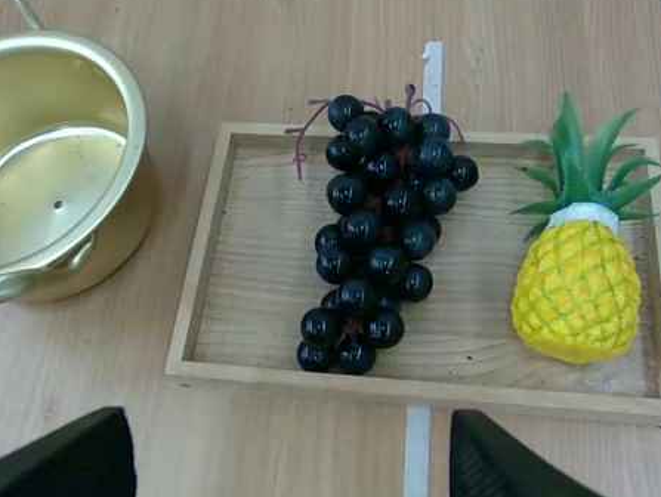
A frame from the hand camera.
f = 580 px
Judging by eye, the grapes at (379, 237) are 29 cm from the camera.
Relative to the camera, the tray at (470, 348) sits at a depth of 30 cm.
The distance between the lens and the surface at (442, 437) is 29 cm.
Measured from the camera, the surface at (611, 243) is 26 cm away.
Subtracting the depth of the surface at (528, 475) from that of the surface at (612, 410) gives 18 cm.
Measured point to point, the tray at (470, 348) and the surface at (612, 410) are 7 cm apart.
Relative to the camera, the surface at (133, 105) sits at a depth of 32 cm.
The surface at (476, 266) is at a depth of 32 cm.
